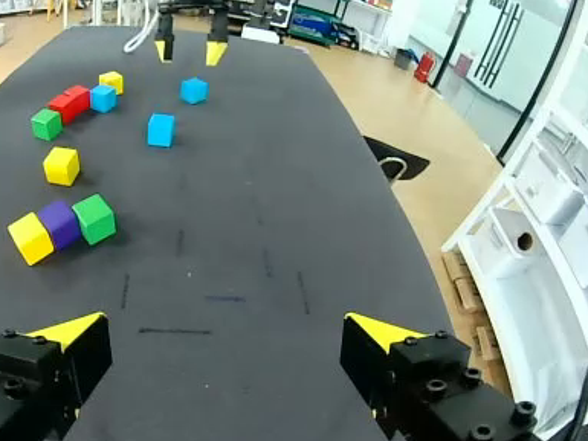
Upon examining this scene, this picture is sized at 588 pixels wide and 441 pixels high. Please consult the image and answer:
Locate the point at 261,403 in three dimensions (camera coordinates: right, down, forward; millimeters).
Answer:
(-19, 141, 219)

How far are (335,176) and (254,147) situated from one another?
0.391ft

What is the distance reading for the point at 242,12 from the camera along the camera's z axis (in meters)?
3.10

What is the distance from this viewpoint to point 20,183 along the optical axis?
264 mm

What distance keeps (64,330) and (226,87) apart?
21.14 inches

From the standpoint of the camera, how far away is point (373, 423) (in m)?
0.23

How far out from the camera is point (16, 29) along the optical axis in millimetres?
2149

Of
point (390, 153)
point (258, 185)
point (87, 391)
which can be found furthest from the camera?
point (390, 153)

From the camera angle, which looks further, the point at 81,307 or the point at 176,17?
the point at 176,17

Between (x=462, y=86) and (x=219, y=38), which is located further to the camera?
(x=462, y=86)

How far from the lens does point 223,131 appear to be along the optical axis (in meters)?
0.44

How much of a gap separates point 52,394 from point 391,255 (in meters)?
0.36

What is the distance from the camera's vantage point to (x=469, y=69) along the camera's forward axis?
3.58 metres

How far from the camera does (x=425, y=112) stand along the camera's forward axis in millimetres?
3173

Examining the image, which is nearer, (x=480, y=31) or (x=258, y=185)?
(x=258, y=185)

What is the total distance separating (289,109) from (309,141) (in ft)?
0.32

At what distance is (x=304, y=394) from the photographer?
23.5 cm

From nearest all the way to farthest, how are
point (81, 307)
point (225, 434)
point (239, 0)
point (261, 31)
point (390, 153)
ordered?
point (225, 434)
point (81, 307)
point (390, 153)
point (261, 31)
point (239, 0)

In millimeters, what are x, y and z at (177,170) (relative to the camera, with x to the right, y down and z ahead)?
(-135, -59, 358)

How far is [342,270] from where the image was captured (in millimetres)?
336

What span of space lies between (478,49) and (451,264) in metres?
3.45

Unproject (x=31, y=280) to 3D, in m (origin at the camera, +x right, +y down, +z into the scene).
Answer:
(-0.223, 0.056, 0.208)

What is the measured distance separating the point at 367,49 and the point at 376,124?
2514mm
